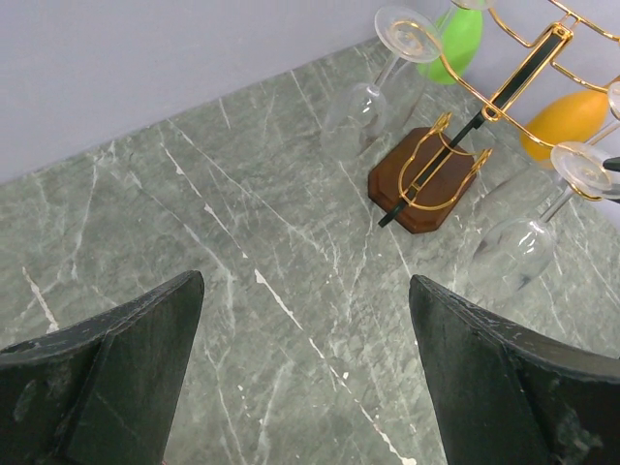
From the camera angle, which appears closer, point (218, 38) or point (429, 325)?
point (429, 325)

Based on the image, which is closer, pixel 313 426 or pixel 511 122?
pixel 511 122

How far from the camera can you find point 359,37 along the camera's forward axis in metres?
0.743

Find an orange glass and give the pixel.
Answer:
(567, 120)

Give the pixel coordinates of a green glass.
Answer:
(455, 40)

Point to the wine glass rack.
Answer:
(426, 185)

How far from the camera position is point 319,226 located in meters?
0.553

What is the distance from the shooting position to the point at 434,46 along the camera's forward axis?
1.174ft

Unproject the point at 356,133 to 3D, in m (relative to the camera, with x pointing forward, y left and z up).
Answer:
(0.467, -0.059, 0.125)

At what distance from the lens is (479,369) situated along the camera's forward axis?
0.291 feet

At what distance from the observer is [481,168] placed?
0.684 meters

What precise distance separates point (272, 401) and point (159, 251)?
0.232m

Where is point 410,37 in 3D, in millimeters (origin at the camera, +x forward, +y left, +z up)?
(352, -95, 185)

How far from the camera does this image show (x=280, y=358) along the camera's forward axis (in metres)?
0.460

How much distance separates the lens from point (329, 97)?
2.202 feet

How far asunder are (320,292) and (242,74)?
0.371 metres

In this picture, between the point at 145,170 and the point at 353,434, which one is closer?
the point at 353,434

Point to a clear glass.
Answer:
(358, 108)

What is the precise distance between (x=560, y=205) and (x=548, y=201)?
14 mm

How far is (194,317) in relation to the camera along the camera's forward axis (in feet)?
0.462

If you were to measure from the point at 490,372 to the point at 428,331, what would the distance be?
44mm
